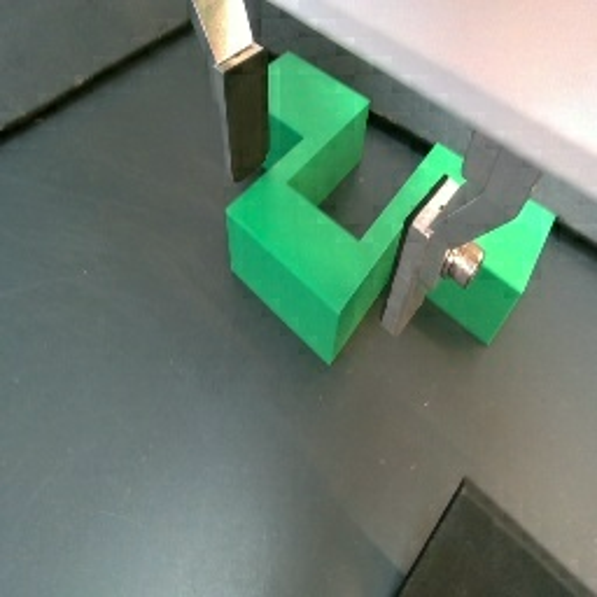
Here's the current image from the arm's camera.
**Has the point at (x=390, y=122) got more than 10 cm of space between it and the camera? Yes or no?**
Yes

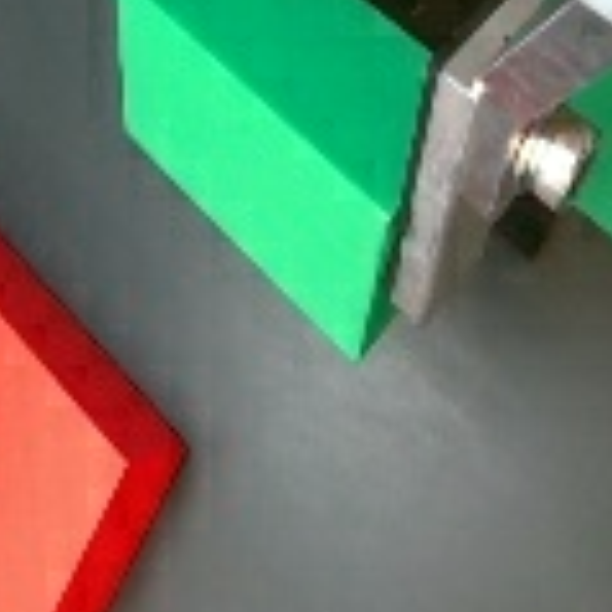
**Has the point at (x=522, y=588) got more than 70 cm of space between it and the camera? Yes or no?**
No

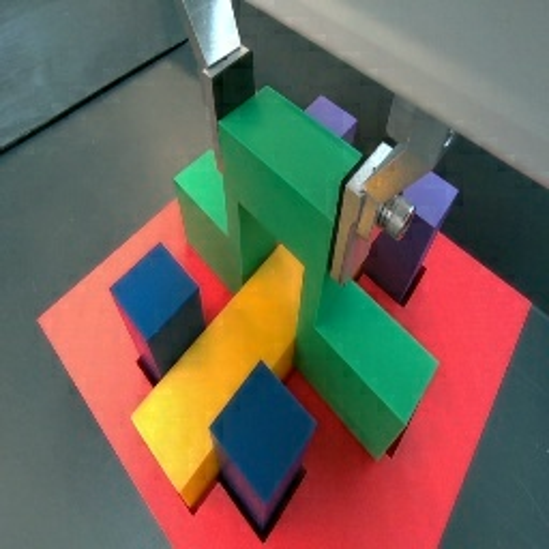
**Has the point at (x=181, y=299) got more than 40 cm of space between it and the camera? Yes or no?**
No

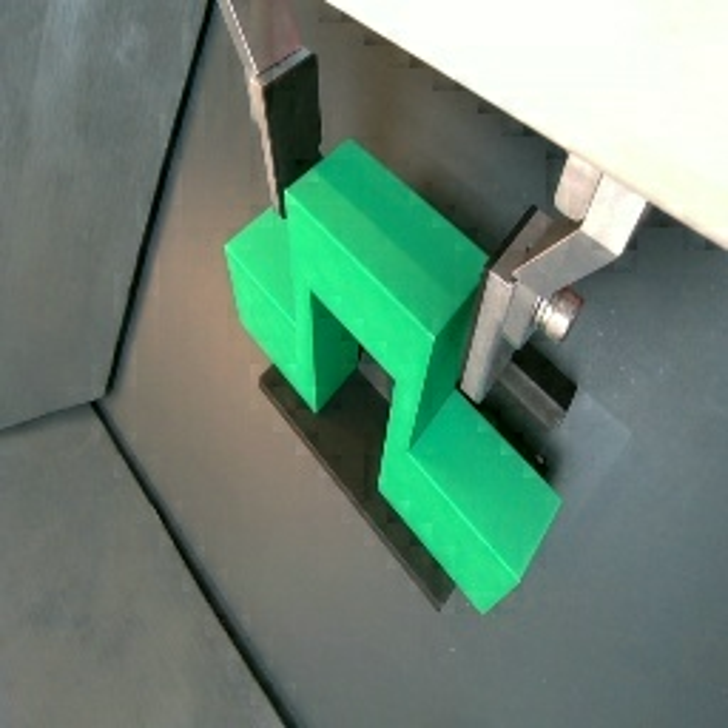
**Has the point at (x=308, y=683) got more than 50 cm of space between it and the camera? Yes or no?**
No

